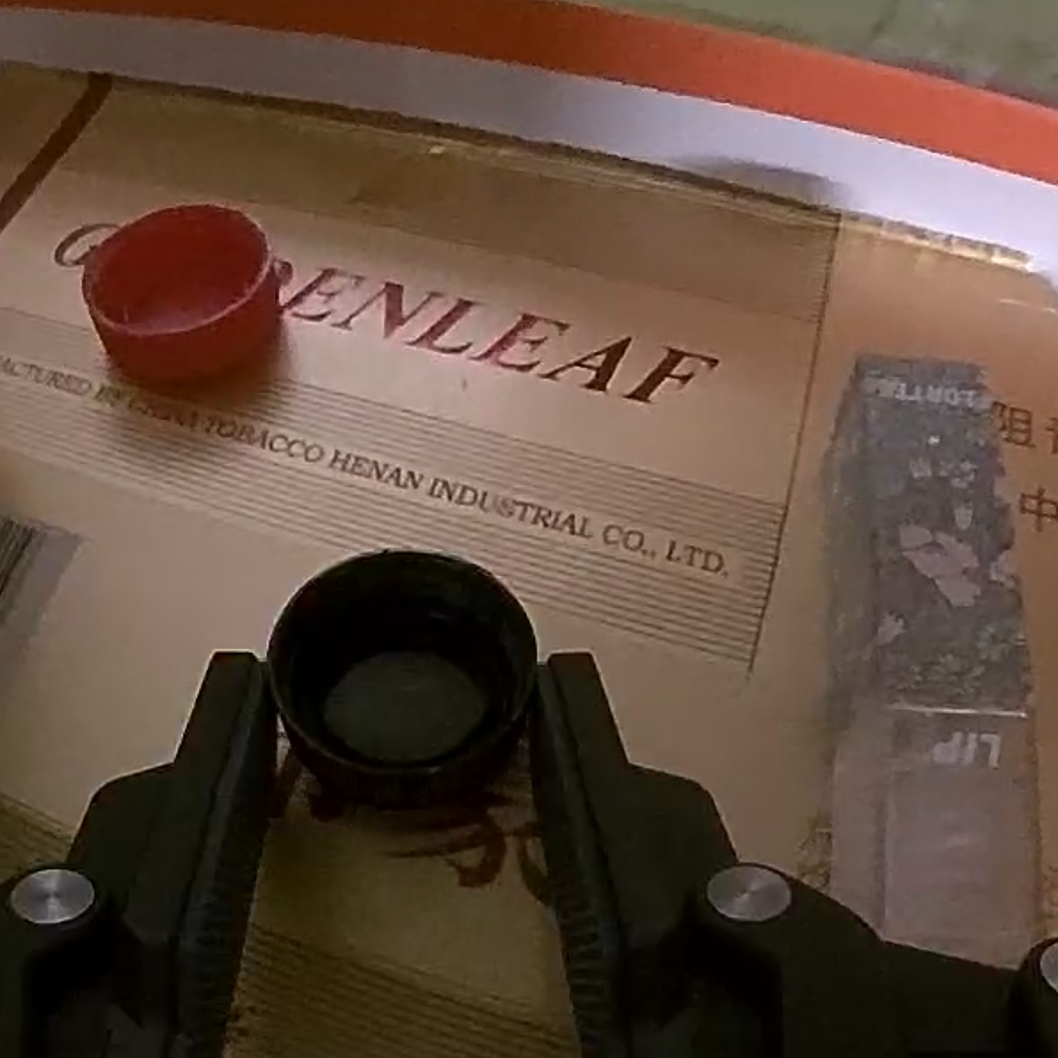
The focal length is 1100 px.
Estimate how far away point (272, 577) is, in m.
0.14
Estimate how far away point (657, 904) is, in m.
0.08
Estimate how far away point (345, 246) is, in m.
0.18
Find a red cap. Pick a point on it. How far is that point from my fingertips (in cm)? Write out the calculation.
Where the fingertips would meet: at (420, 702), depth ≈ 12.9 cm
Red cap: at (178, 287), depth ≈ 17.1 cm
Ahead = object depth − fingertip depth = 17.1 − 12.9 = 4.2 cm
Right of the fingertips ≈ -3.8 cm
Down from the fingertips ≈ -5.4 cm
Distance = √(ahead² + right² + down²) = √(4.2² + (-3.8)² + (-5.4)²) = 7.8 cm
